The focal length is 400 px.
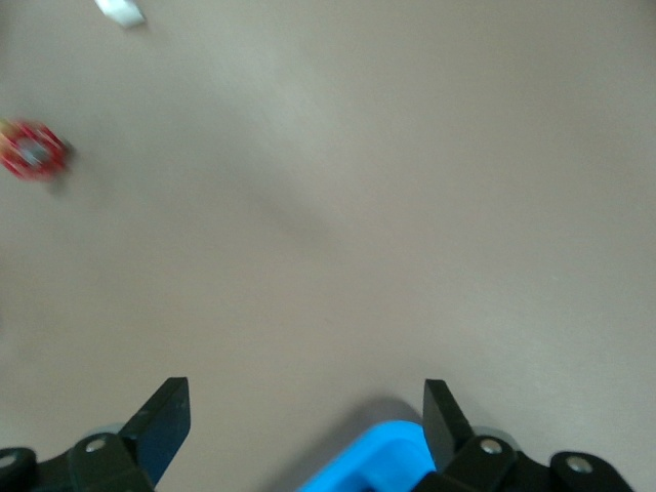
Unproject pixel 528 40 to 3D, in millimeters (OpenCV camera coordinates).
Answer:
(166, -177, 331)

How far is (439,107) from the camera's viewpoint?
1.121 ft

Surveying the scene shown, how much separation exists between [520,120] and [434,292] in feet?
0.535

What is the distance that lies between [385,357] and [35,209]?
0.370 metres

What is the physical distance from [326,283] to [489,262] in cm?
14.2

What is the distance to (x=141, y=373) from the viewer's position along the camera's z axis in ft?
1.250

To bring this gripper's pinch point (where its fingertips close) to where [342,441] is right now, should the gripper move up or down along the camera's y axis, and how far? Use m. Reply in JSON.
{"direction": "down", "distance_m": 0.111}

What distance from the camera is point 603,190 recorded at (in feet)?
1.074

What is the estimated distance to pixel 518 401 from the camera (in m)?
0.340

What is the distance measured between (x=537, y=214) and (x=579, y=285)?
0.069 meters

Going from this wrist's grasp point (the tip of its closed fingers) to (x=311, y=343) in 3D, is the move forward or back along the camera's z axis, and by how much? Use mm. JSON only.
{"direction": "forward", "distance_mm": 196}

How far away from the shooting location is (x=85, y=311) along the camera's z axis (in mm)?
386

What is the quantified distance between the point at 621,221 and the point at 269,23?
35.0 centimetres

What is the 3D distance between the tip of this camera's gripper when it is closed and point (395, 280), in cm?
20.1

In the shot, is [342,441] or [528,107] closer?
[528,107]

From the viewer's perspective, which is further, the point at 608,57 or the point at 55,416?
the point at 55,416

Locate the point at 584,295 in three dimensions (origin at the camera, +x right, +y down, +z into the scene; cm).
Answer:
(21.3, 3.8, 33.2)

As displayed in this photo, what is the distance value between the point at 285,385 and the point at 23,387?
0.270 meters

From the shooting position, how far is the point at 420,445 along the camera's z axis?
1.038 feet

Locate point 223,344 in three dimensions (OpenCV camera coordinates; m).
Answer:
(-0.100, 0.088, 0.371)

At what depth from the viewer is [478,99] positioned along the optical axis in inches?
13.29

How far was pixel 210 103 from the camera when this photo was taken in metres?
0.366

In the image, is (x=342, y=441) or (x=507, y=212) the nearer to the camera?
(x=507, y=212)

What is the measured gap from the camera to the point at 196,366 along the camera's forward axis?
0.374 metres

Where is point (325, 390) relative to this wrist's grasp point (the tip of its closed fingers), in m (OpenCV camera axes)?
(0.005, 0.065, 0.196)
